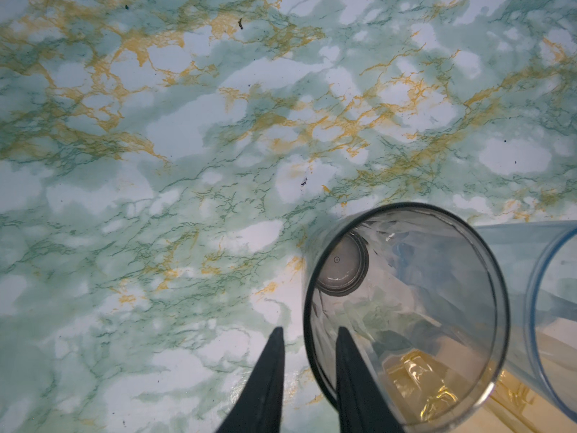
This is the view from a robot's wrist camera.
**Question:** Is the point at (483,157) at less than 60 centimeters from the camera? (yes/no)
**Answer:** Yes.

